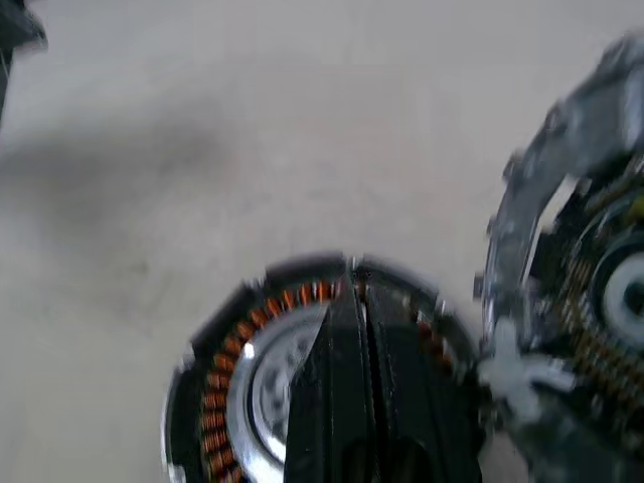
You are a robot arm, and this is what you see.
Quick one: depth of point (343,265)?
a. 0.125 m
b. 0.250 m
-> a
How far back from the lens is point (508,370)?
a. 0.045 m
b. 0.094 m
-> b
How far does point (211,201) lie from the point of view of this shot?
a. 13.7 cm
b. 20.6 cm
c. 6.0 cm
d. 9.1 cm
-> b
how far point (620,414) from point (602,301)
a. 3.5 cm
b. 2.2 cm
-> b
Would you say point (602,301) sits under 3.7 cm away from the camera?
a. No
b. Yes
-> a
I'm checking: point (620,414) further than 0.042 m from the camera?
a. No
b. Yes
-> b
